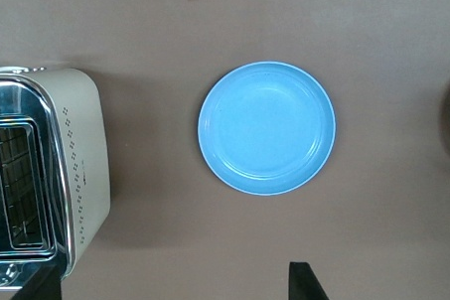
Operator: Which direction, right or left, would a camera pan that heads toward the toaster?
Robot: Left
Operator: Drag the toaster horizontally toward the nearest side edge of the frame. Which of its sides is at the front, right or left?
Robot: Left
